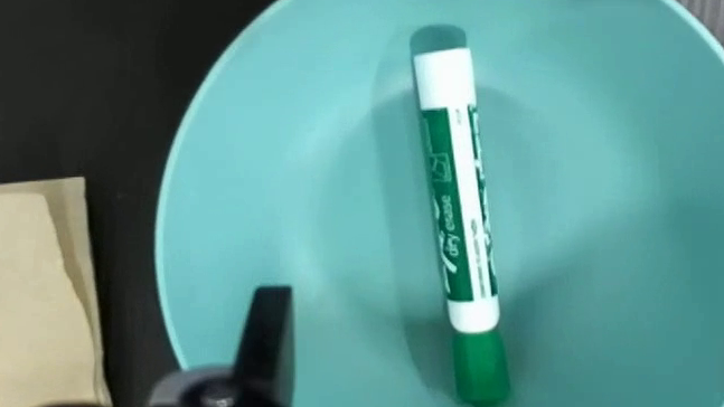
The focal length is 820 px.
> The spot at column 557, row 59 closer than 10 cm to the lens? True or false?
False
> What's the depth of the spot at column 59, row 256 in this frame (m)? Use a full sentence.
Looking through the camera, the spot at column 59, row 256 is about 0.290 m away.
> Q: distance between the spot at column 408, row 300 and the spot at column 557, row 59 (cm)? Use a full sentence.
Between the spot at column 408, row 300 and the spot at column 557, row 59, the distance is 9.6 cm.
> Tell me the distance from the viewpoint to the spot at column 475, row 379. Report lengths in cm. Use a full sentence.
The depth of the spot at column 475, row 379 is 28.1 cm.
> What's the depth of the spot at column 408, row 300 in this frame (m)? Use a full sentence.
The estimated depth of the spot at column 408, row 300 from the camera is 0.290 m.
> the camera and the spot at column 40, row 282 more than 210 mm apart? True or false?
True
